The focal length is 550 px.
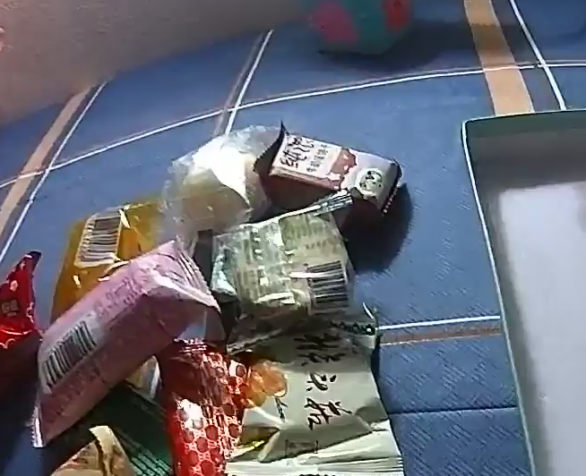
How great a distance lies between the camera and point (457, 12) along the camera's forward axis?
1.542 feet

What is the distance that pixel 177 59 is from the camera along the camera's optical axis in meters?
0.565

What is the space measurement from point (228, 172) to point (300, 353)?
0.114 m

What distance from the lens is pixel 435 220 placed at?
0.290 metres

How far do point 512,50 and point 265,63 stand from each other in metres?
0.211

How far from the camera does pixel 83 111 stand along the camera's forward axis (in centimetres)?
56.2

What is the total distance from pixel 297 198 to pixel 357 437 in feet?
0.456

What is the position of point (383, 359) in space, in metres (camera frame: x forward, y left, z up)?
(0.240, -0.040, -0.054)

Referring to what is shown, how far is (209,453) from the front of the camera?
0.201m

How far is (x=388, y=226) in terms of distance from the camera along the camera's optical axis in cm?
29.7

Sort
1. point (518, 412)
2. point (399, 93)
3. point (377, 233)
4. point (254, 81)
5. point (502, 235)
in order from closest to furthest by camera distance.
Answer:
1. point (518, 412)
2. point (502, 235)
3. point (377, 233)
4. point (399, 93)
5. point (254, 81)

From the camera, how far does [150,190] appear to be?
0.399 metres

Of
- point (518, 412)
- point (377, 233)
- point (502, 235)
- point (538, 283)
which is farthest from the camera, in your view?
point (377, 233)

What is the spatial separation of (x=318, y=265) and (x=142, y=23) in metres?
0.438

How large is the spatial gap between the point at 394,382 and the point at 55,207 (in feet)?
1.095

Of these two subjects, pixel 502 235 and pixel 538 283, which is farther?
pixel 502 235

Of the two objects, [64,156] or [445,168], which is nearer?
[445,168]

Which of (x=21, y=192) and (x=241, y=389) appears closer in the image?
(x=241, y=389)

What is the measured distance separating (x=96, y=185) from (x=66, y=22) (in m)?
0.252

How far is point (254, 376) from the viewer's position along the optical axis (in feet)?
0.719

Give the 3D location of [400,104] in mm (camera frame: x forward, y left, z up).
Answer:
(377, -72, 96)

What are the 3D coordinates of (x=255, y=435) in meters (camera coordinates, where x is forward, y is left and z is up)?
(0.200, 0.015, -0.074)

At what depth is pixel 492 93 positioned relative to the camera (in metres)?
0.358
